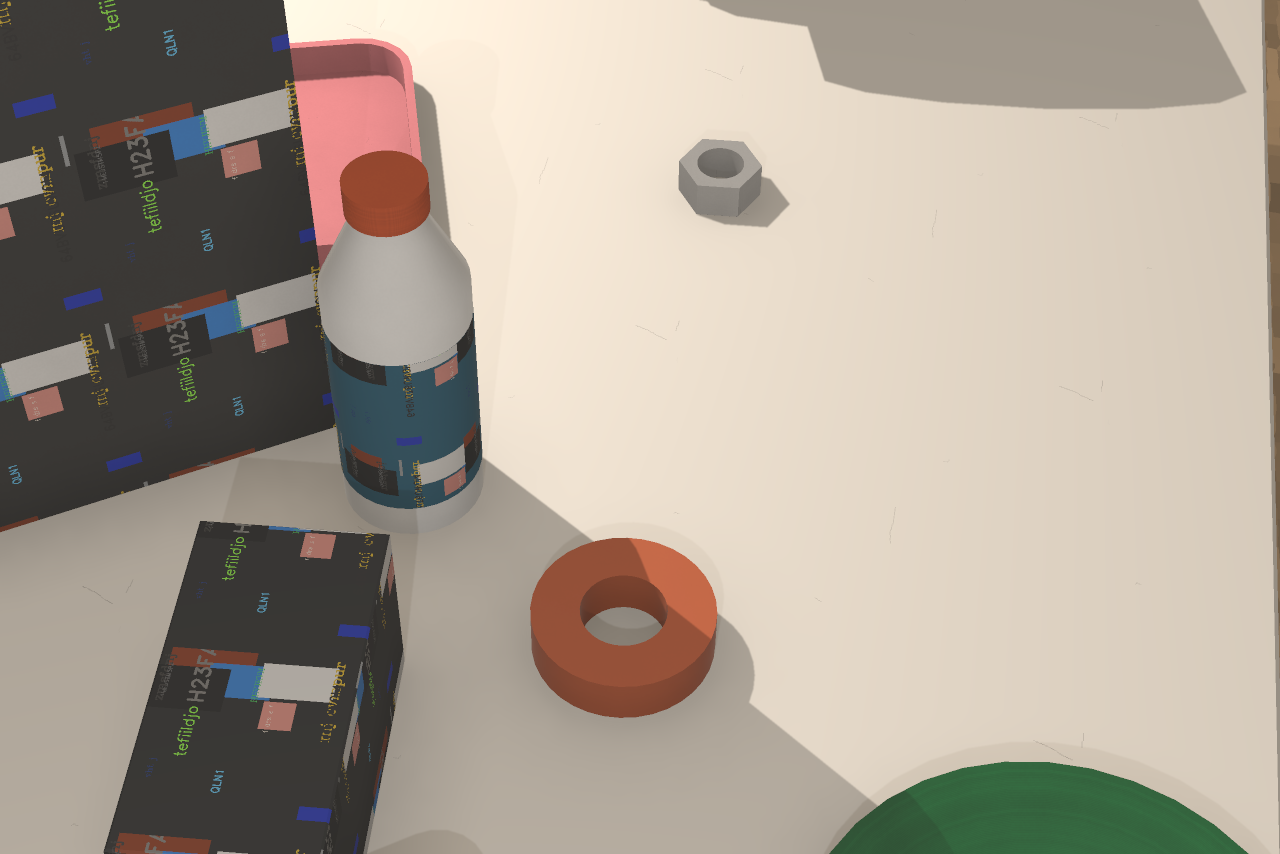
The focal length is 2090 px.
1. How far off is the nut seen at (726, 166) from whoever took this picture? (in centimetres)
94.6 cm
2. The bottle seen at (401, 352) — depth? (in centimetres)
73.4 cm
3. Let me know the depth of the surface at (330, 705). (in centimetres)
66.4 cm
4. Is the distance from the camera to the surface at (351, 149) smaller than the distance from the camera to the surface at (302, 357)?
Nope
5. Depth to the surface at (614, 559), please. (in centimetres)
77.6 cm
6. Tell me how far into the scene the surface at (1141, 417) sits, measured from the camera. (in centimetres)
85.4 cm
